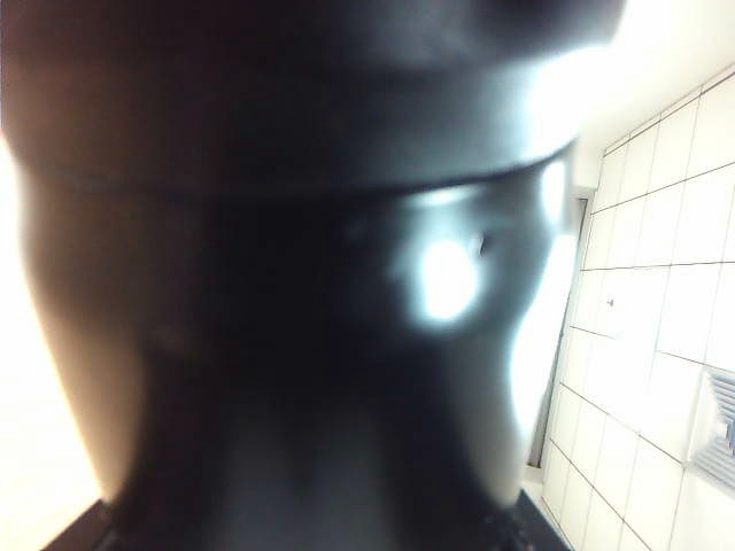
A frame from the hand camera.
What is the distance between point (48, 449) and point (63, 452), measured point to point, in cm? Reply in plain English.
Best guess: 2.6cm.
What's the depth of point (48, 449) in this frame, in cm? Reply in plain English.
Close to 45.8cm.
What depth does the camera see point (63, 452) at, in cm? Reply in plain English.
The depth is 48.1cm.
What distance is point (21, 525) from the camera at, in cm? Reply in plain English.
I'd say 43.4cm.
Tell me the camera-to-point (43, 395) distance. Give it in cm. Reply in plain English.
Around 43.9cm.
